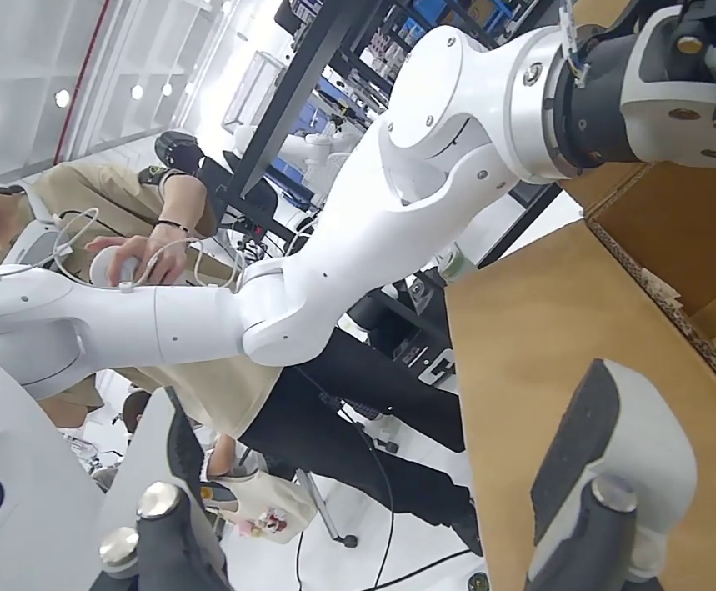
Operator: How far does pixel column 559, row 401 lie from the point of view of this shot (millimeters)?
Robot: Around 192 millimeters.
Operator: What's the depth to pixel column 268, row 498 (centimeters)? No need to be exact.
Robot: Around 131 centimeters.
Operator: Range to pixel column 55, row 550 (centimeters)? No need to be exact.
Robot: Around 27 centimeters.
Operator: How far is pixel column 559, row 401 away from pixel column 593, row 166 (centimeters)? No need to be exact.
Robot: Around 13 centimeters.
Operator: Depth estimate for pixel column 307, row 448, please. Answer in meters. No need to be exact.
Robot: Around 0.90 meters.
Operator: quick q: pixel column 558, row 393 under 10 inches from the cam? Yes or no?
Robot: Yes.
